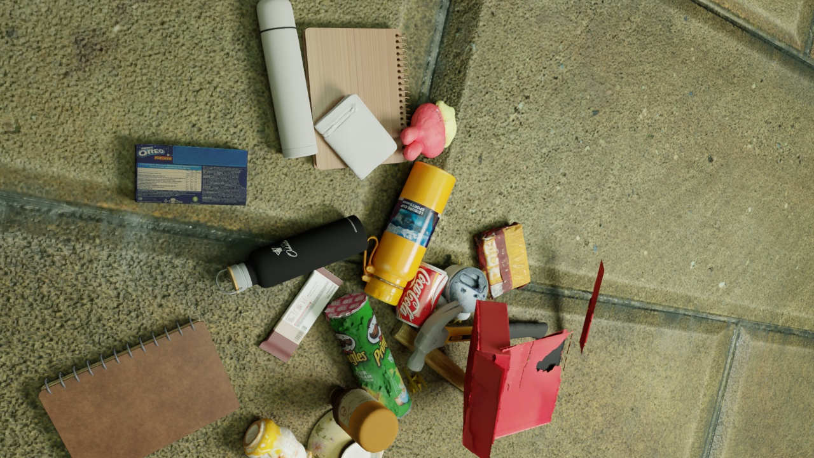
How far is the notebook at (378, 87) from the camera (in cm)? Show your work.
Edges: (345, 28), (345, 168)
Real size across the view ≈ 22.2 cm
Apparent size = 168 − 28 = 140 px
Focal length ≈ 580 px
Distance = focal length × real size ÷ apparent size = 580 × 22.2 ÷ 140 = 92.0 cm
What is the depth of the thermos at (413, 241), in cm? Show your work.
Edges: (442, 169), (372, 297)
Real size across the view ≈ 24.1 cm
Apparent size = √((442 − 372)² + (297 − 169)²) = 146 px
Distance = focal length × real size ÷ apparent size = 580 × 24.1 ÷ 146 = 95.7 cm
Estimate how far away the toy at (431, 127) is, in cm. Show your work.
Edges: (428, 102), (428, 158)
Real size across the view ≈ 9.1 cm
Apparent size = 158 − 102 = 56 px
Distance = focal length × real size ÷ apparent size = 580 × 9.1 ÷ 56 = 94.2 cm
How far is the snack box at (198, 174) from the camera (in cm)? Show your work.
Edges: (136, 173), (247, 176)
Real size across the view ≈ 15.7 cm
Apparent size = √((247 − 136)² + (176 − 173)²) = 111 px
Distance = focal length × real size ÷ apparent size = 580 × 15.7 ÷ 111 = 82.0 cm
